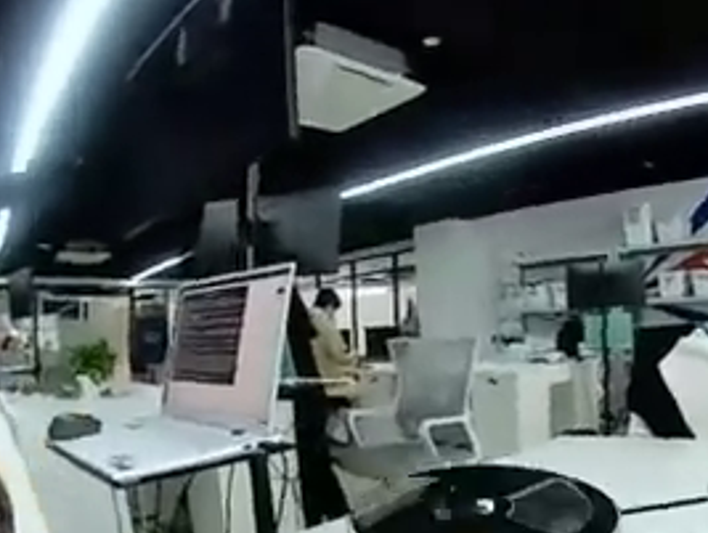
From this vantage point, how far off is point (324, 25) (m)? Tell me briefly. The range from the camera to point (324, 25) is 2.99 m.
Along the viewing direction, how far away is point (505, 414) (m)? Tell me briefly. The distance from the camera to point (505, 414) is 3.36 m.
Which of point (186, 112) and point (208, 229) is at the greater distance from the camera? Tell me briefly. Between point (186, 112) and point (208, 229), the greater distance from the camera belongs to point (208, 229).
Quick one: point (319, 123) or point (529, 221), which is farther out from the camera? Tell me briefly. As for point (529, 221) and point (319, 123), the farther away is point (529, 221).
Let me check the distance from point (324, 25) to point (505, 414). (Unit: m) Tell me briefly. From point (324, 25) to point (505, 414) it is 2.61 m.
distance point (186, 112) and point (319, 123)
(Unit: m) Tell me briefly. Point (186, 112) and point (319, 123) are 3.06 m apart.
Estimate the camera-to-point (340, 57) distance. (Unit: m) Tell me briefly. Point (340, 57) is at a depth of 2.99 m.
